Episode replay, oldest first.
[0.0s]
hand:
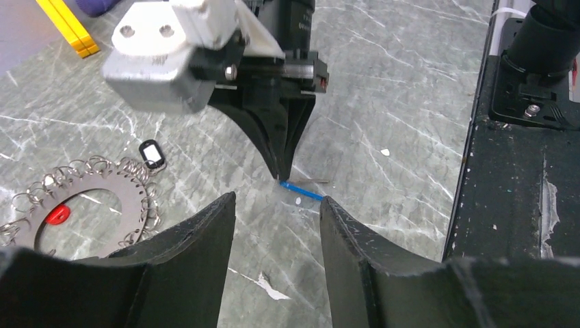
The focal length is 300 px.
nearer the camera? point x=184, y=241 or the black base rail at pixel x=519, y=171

Point x=184, y=241.

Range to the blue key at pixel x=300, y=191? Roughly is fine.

293mm.

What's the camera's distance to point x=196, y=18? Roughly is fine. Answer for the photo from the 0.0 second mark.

104mm.

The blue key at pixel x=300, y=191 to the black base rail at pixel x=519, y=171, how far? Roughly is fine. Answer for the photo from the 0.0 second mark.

209mm.

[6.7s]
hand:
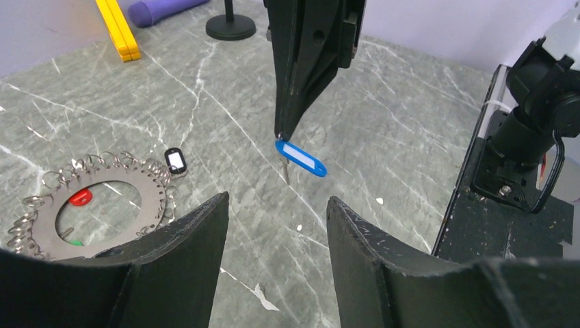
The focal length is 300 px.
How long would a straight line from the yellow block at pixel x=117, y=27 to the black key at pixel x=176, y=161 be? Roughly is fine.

329mm.

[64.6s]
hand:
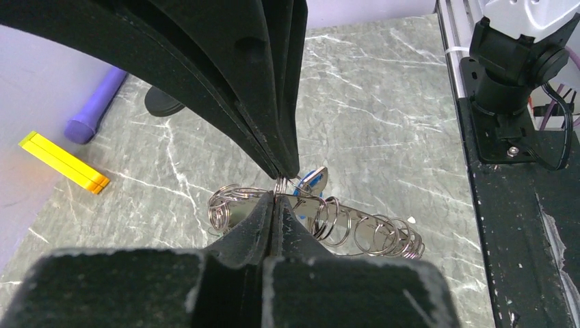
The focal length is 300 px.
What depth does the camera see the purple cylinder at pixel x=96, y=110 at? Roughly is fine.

620mm.

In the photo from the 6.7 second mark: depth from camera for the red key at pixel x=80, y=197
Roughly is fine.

339mm.

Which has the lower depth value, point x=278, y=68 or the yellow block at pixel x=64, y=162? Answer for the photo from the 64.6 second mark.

Point x=278, y=68.

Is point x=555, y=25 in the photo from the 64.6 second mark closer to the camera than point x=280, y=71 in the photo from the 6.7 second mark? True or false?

False.

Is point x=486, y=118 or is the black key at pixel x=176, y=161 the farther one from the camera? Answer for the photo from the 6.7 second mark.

Point x=486, y=118.

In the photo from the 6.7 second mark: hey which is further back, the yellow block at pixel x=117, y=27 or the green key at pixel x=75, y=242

The yellow block.

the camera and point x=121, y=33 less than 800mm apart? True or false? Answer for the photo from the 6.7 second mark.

True.

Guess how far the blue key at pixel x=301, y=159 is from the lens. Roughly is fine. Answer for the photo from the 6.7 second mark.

226mm.

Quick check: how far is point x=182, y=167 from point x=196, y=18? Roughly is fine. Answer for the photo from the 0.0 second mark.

250mm.

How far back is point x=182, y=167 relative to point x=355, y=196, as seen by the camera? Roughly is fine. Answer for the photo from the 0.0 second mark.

46mm.

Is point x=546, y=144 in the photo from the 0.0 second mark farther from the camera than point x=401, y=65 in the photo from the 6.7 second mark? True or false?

False.

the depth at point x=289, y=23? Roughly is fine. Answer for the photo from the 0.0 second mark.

183mm.

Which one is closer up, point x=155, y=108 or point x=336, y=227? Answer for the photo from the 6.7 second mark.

Point x=336, y=227.

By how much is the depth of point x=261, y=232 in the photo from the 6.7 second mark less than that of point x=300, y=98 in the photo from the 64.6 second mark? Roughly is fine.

204mm.

